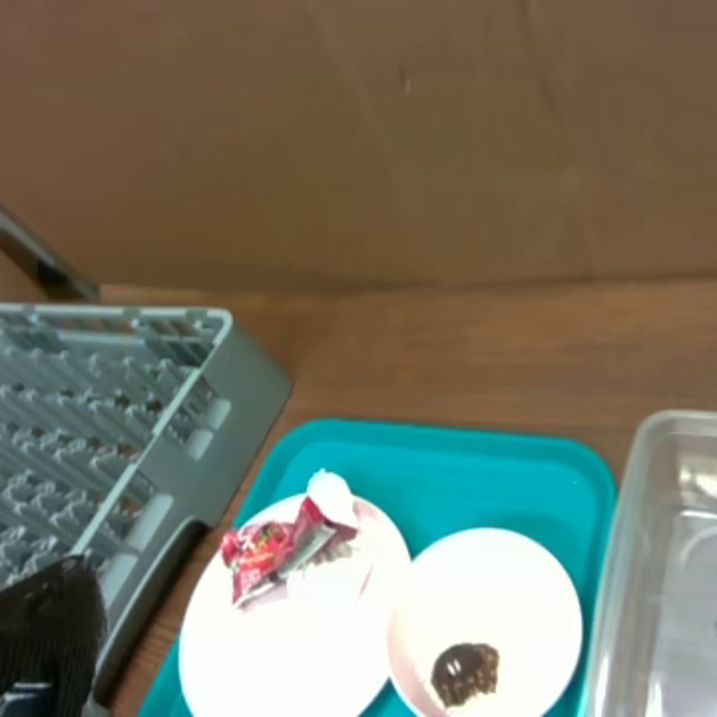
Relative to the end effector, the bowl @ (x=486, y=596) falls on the right.
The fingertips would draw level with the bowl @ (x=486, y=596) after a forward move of 24.6 cm.
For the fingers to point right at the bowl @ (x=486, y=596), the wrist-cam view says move down.
